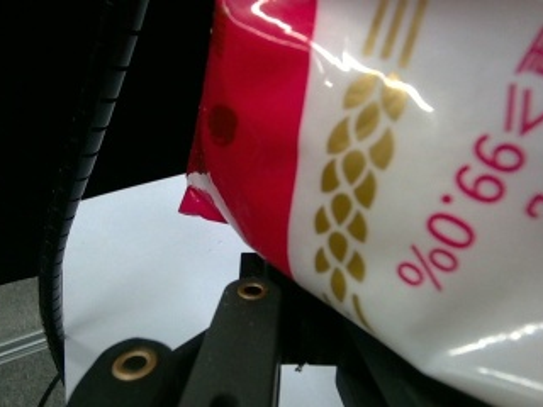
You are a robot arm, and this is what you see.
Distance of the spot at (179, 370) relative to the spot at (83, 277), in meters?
Looks like 0.263 meters.
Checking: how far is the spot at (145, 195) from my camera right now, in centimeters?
Depth: 39.0 centimeters.
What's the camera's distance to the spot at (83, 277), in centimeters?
It's about 28.5 centimeters away.
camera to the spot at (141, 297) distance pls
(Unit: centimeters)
It's 26.2 centimeters away.
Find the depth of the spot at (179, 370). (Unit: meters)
Depth: 0.060 meters.
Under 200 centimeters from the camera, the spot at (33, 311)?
yep
